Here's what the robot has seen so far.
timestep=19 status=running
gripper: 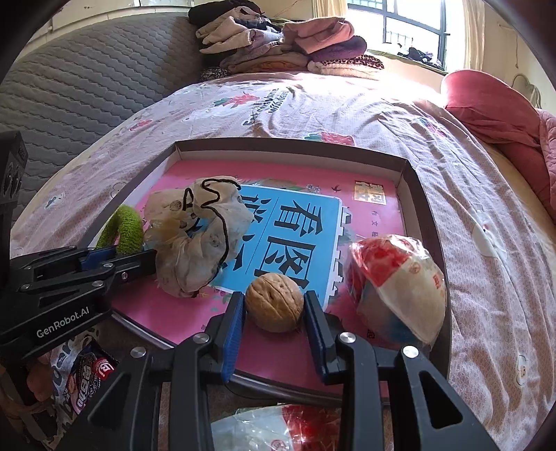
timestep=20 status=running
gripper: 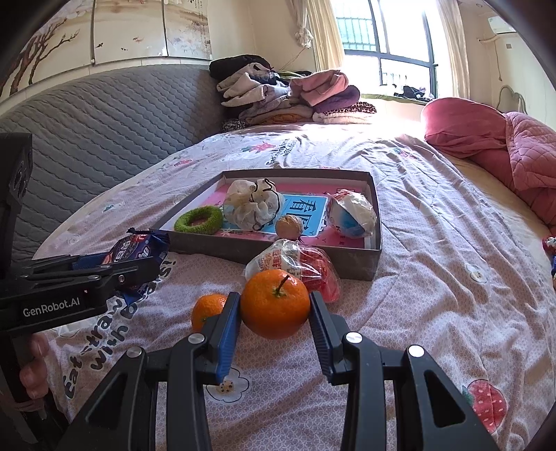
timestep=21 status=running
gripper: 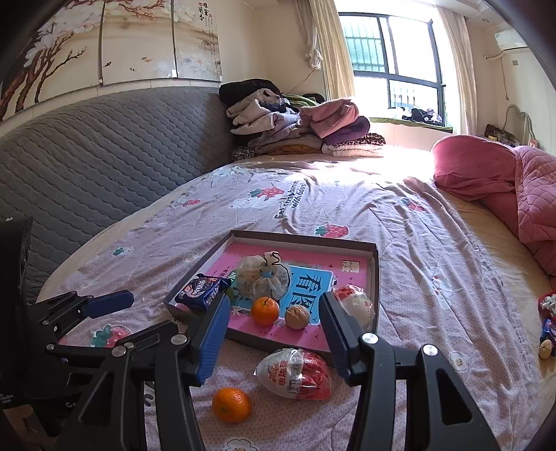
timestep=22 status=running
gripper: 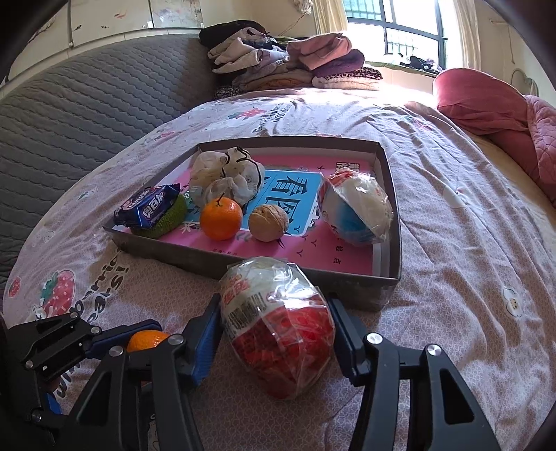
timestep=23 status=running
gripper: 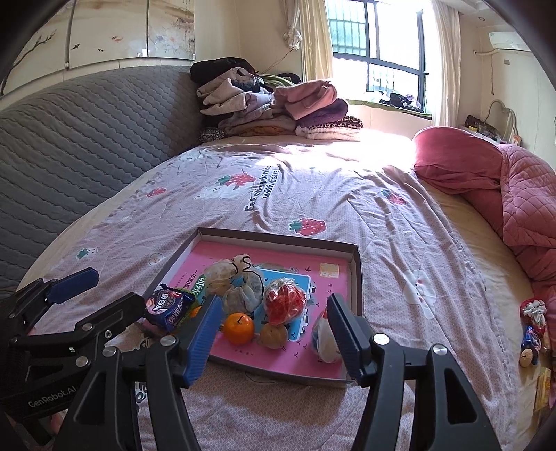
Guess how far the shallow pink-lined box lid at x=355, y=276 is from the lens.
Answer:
about 30.8 centimeters
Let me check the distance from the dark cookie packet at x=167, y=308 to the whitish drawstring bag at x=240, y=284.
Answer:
about 10.5 centimeters
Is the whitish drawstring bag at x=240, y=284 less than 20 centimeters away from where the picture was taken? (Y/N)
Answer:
N
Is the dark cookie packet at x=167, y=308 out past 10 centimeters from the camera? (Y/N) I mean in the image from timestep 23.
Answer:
Y
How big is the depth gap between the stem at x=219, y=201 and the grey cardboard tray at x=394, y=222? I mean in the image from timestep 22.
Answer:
about 4.0 centimeters
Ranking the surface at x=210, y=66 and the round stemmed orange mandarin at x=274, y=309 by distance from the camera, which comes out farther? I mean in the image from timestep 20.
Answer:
the surface at x=210, y=66
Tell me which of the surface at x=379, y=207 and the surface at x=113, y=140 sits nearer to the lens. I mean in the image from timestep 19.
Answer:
the surface at x=379, y=207
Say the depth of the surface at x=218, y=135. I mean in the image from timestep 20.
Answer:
about 98.4 centimeters
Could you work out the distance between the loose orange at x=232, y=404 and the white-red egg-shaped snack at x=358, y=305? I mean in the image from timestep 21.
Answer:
about 17.2 centimeters
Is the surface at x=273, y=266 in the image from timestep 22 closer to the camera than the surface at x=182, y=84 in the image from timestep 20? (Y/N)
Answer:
Y
